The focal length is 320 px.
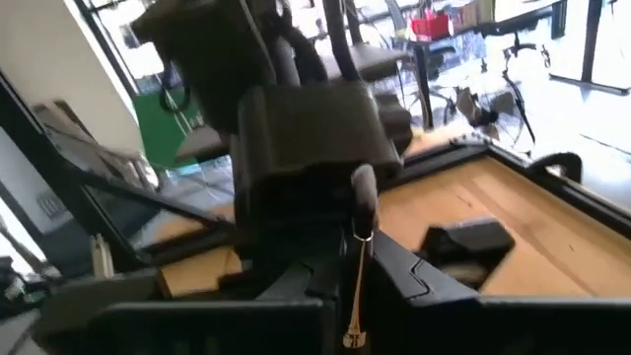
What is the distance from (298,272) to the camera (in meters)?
0.068

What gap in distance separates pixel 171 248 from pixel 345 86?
63.0 centimetres

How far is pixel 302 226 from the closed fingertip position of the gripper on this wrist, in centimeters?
3.4

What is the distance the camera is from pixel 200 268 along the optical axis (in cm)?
57.6

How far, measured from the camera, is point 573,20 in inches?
125.25

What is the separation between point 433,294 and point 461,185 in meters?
0.562

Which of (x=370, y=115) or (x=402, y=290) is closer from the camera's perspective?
(x=402, y=290)

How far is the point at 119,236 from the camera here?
0.573 m

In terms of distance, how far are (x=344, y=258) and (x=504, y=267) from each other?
0.405 meters

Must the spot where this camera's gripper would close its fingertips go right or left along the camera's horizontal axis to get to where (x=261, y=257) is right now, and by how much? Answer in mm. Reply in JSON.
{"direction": "left", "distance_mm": 36}

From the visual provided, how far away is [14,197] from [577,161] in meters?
2.122

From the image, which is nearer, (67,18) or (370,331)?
(370,331)

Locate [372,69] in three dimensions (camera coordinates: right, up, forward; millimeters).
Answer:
(153, 330, 977)

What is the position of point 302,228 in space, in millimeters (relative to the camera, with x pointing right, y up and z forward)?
(-8, -22, 137)

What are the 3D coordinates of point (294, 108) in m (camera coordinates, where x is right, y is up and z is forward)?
(-0.009, 0.023, 0.110)

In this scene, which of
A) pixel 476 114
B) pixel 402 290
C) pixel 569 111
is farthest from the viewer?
pixel 569 111

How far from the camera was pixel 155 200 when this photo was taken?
0.551 metres

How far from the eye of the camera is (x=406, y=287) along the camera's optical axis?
0.207ft

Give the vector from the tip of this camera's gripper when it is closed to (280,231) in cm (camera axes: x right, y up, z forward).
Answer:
(-2.8, -0.4, 2.7)

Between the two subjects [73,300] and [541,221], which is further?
[541,221]

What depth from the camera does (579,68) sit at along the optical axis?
9.534 ft

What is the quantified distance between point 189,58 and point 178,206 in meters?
0.484

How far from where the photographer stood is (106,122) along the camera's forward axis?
3.094 meters

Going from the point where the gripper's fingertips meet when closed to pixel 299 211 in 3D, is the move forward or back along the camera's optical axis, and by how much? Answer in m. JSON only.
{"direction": "forward", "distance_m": 0.019}

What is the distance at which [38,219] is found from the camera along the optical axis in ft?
5.188

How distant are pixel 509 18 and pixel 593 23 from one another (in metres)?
1.006

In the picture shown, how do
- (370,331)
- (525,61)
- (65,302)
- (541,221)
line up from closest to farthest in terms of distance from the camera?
(370,331), (65,302), (541,221), (525,61)
